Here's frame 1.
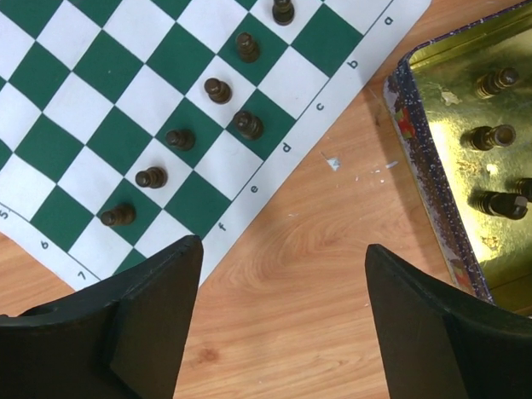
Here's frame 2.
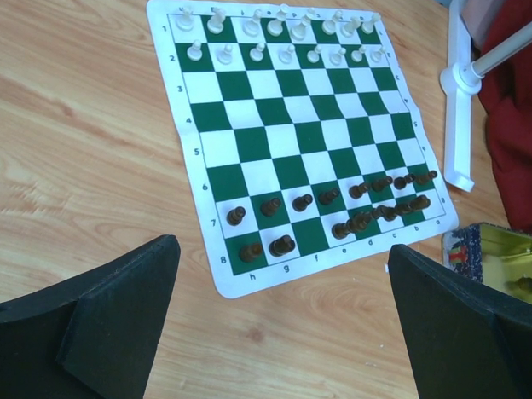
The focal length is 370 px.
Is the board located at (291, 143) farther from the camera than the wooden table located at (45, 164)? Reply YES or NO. YES.
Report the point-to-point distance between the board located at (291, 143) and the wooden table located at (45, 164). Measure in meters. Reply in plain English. The Euclidean distance from the board located at (291, 143) to the wooden table located at (45, 164) measures 0.242 m.
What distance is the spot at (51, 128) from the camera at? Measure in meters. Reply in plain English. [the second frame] The camera sees the spot at (51, 128) at a depth of 0.336 m.
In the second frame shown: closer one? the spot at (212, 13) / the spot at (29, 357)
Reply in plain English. In the depth comparison of the spot at (212, 13) and the spot at (29, 357), the closer one is the spot at (29, 357).
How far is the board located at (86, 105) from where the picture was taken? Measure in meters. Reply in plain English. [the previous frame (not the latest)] By my estimate, the board located at (86, 105) is 0.272 m from the camera.
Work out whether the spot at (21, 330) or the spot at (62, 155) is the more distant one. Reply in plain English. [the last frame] Between the spot at (21, 330) and the spot at (62, 155), the object deeper in the scene is the spot at (62, 155).
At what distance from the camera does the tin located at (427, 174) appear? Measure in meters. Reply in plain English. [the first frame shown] Relative to the camera, the tin located at (427, 174) sits at a depth of 0.228 m.
